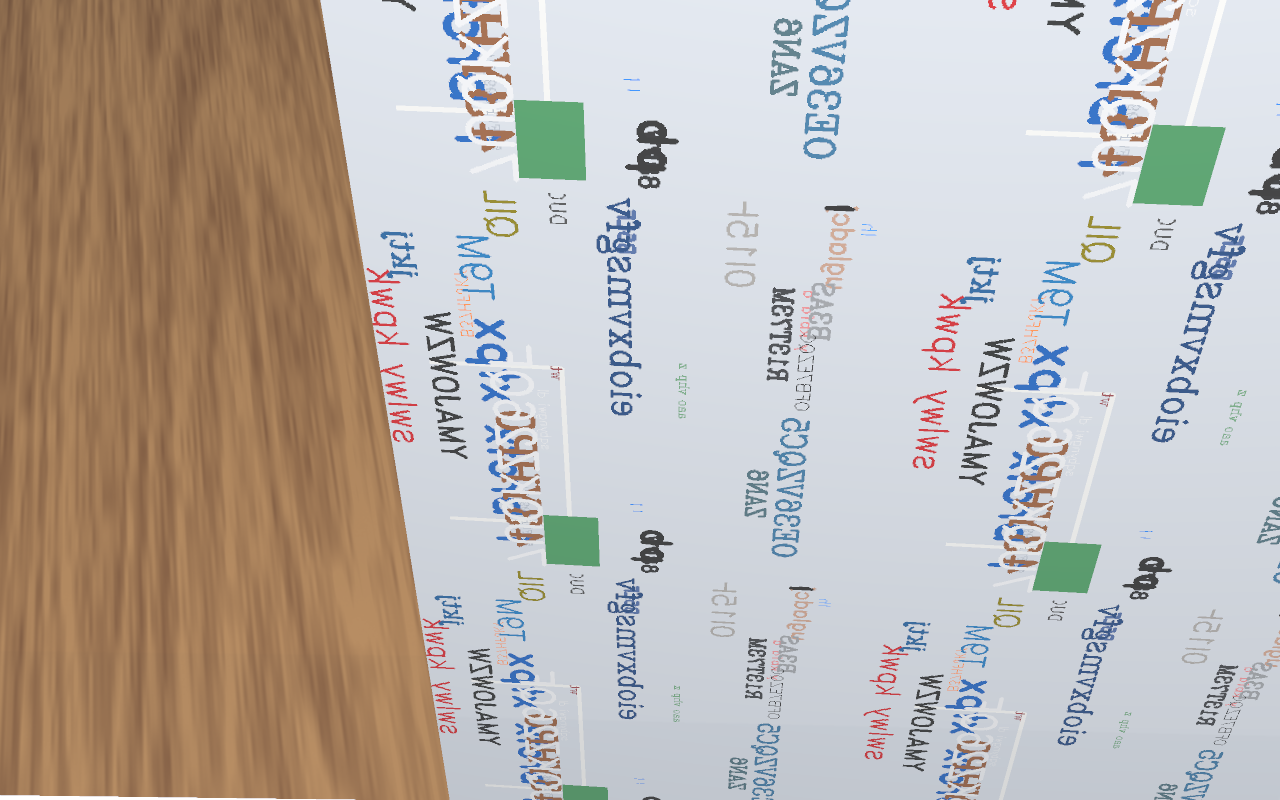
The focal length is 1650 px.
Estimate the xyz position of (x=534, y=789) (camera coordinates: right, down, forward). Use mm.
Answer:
(-23, 84, 354)

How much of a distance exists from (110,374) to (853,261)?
0.372 meters

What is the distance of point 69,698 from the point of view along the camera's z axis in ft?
1.508

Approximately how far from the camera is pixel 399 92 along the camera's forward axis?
0.751ft

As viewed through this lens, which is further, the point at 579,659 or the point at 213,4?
the point at 213,4

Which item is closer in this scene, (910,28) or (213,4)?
(910,28)

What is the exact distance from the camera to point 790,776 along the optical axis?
34.3 cm

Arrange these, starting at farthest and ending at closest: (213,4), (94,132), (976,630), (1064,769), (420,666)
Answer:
(213,4)
(94,132)
(420,666)
(1064,769)
(976,630)

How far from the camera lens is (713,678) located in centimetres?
32.1

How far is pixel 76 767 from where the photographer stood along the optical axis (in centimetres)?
44.4

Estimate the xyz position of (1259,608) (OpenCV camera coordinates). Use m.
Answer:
(0.110, 0.037, 0.293)

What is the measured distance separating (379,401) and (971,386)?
0.314 metres

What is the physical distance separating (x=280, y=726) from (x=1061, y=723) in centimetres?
22.5

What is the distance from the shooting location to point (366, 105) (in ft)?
0.757

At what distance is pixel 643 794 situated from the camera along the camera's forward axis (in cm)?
35.2

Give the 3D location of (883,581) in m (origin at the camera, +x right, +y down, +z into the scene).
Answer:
(0.044, 0.033, 0.296)

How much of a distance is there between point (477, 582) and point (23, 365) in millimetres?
310

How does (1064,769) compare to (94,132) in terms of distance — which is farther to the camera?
(94,132)

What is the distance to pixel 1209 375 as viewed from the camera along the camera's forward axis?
0.255 m

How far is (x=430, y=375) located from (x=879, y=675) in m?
0.109

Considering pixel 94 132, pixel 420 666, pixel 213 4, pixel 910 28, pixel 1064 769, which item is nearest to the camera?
pixel 910 28

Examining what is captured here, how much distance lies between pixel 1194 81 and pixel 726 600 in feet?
0.425

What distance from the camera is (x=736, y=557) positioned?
0.294 meters
